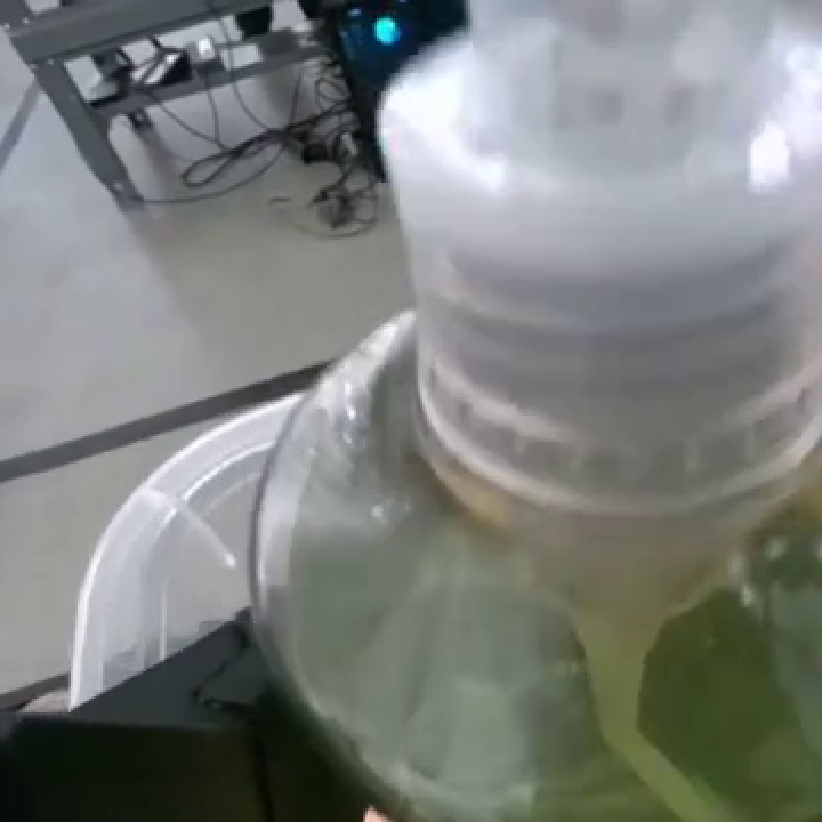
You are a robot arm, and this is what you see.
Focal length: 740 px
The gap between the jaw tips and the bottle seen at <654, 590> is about 4.5 cm.
